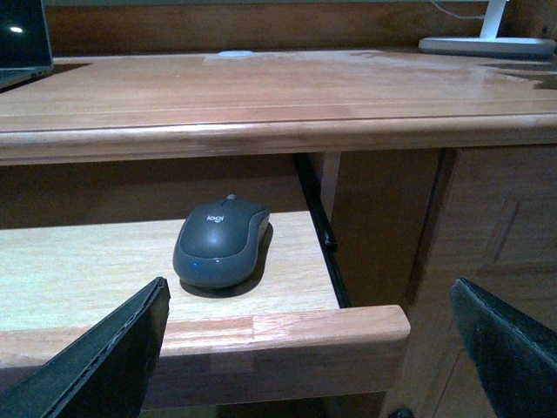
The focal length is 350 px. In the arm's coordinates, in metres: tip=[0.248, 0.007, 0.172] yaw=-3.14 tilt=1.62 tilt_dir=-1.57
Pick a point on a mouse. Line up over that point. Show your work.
Mouse: pixel (219, 245)
Going straight down, the gripper lands at: (305, 317)
Offset right in the image ≈ -0.045 m
Offset up in the image ≈ 0.099 m
Image right, in the arm's axes = (cos(yaw), sin(yaw)) = (cos(-3.14), sin(-3.14)) = (-1.000, -0.002)
Image up, in the arm's axes = (-sin(yaw), cos(yaw)) = (0.002, -1.000)
Move = offset right · image right + offset up · image up = -0.045 · (-1.000, -0.002) + 0.099 · (0.002, -1.000) = (0.045, -0.099) m
New position = tip + move = (0.248, 0.007) + (0.045, -0.099) = (0.293, -0.092) m
Length of the move = √(0.045² + (-0.099)²) = 0.109 m
Already lined up (within 0.02 m)? 0.109 ≥ 0.02, so no
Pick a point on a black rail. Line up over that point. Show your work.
Black rail: pixel (315, 210)
Going straight down, the gripper lands at: (305, 317)
Offset right in the image ≈ 0.021 m
Offset up in the image ≈ 0.186 m
Image right, in the arm's axes = (cos(yaw), sin(yaw)) = (cos(-3.14), sin(-3.14)) = (-1.000, -0.002)
Image up, in the arm's axes = (-sin(yaw), cos(yaw)) = (0.002, -1.000)
Move = offset right · image right + offset up · image up = 0.021 · (-1.000, -0.002) + 0.186 · (0.002, -1.000) = (-0.021, -0.186) m
New position = tip + move = (0.248, 0.007) + (-0.021, -0.186) = (0.227, -0.179) m
Length of the move = √((-0.021)² + (-0.186)²) = 0.187 m
Already lined up (within 0.02 m)? 0.187 ≥ 0.02, so no
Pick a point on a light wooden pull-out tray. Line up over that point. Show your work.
Light wooden pull-out tray: pixel (79, 271)
Going straight down, the gripper lands at: (305, 317)
Offset right in the image ≈ -0.147 m
Offset up in the image ≈ 0.112 m
Image right, in the arm's axes = (cos(yaw), sin(yaw)) = (cos(-3.14), sin(-3.14)) = (-1.000, -0.002)
Image up, in the arm's axes = (-sin(yaw), cos(yaw)) = (0.002, -1.000)
Move = offset right · image right + offset up · image up = -0.147 · (-1.000, -0.002) + 0.112 · (0.002, -1.000) = (0.147, -0.112) m
New position = tip + move = (0.248, 0.007) + (0.147, -0.112) = (0.395, -0.105) m
Length of the move = √(0.147² + (-0.112)²) = 0.185 m
Already lined up (within 0.02 m)? 0.185 ≥ 0.02, so no
